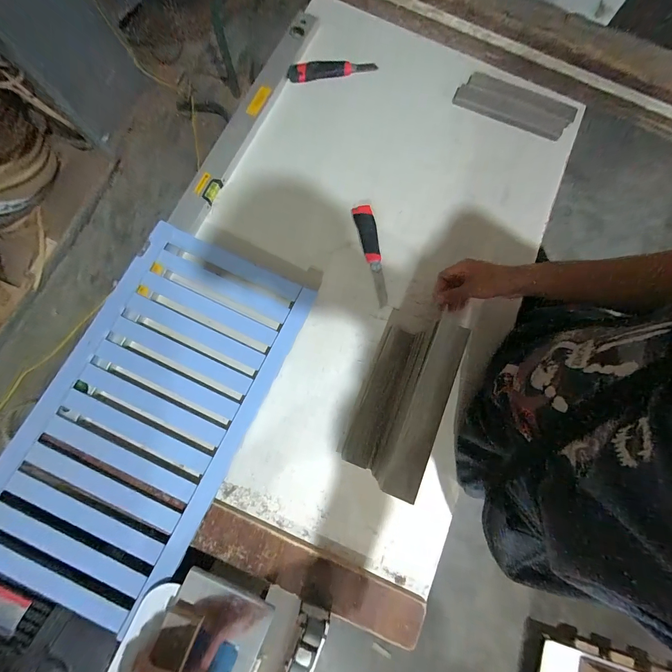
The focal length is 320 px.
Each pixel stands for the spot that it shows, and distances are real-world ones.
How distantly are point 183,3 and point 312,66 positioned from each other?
1.12m

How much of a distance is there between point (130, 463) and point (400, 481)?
43.3 centimetres

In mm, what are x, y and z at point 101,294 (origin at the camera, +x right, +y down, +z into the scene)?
(-1217, -219, 1668)

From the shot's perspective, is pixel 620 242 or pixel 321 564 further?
pixel 620 242

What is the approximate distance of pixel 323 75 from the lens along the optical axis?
2.285 ft

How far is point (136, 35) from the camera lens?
141.9cm

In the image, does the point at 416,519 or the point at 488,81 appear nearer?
the point at 416,519

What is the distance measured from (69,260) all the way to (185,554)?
5.317ft

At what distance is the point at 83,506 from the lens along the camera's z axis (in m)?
0.51

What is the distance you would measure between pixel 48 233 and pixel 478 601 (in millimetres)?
2386

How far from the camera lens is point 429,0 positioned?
64.7cm

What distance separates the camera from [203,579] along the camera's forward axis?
18.44 inches

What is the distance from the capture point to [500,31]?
651 millimetres

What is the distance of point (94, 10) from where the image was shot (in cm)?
128.4

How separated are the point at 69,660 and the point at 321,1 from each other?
136.7 centimetres

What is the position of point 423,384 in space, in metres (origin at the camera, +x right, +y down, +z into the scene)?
(0.123, 0.068, 0.440)

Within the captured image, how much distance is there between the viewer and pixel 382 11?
2.399ft

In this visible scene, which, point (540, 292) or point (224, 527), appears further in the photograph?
point (224, 527)

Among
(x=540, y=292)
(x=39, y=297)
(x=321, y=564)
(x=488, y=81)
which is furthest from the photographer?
(x=39, y=297)

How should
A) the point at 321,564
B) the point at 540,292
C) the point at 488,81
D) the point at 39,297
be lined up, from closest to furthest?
1. the point at 540,292
2. the point at 321,564
3. the point at 488,81
4. the point at 39,297

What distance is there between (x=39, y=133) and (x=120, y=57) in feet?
1.57

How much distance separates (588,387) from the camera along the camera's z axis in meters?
0.31

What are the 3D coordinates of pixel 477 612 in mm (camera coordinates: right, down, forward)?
(543, 1057, 1213)
